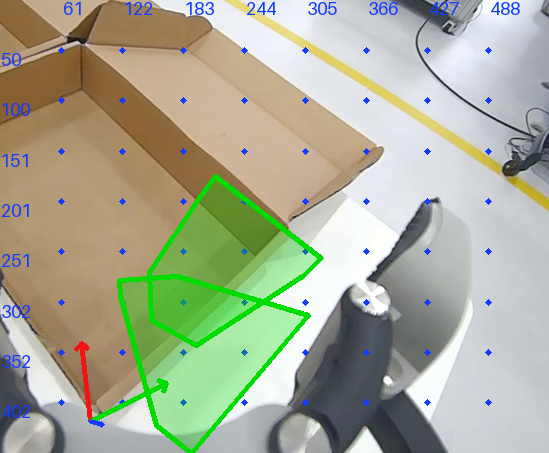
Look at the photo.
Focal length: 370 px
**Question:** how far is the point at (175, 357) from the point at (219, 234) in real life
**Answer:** About 13.6 centimeters apart.

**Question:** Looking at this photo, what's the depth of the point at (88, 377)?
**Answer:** About 28.8 centimeters from the camera.

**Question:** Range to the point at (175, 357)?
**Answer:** It's roughly 32.7 centimeters from the lens.

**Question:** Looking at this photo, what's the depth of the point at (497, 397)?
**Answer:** The depth is 118.6 centimeters.

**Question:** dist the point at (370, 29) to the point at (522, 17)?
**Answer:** That's roughly 209.5 centimeters.

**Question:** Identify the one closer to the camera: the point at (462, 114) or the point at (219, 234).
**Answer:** I'd say the point at (219, 234).

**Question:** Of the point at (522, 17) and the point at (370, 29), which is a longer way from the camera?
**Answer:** The point at (522, 17) is farther.

